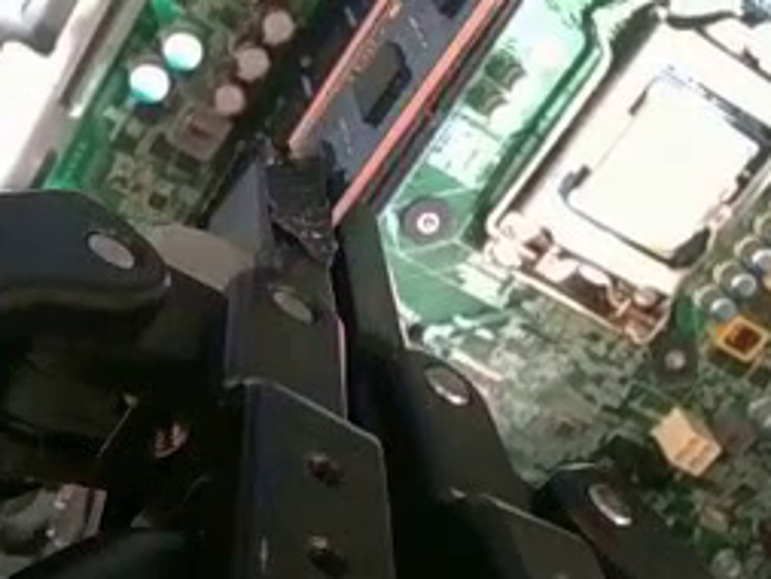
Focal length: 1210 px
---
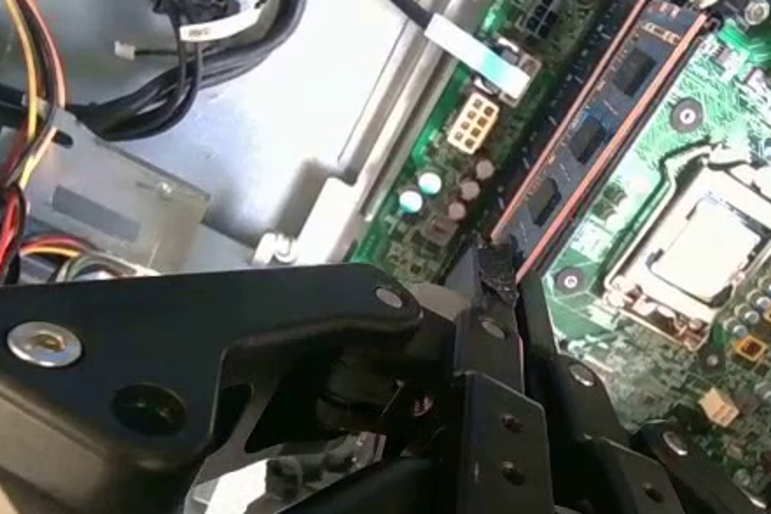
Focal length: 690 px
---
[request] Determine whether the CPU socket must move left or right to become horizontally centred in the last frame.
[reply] left
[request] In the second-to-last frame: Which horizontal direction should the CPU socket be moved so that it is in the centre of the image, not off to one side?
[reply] left
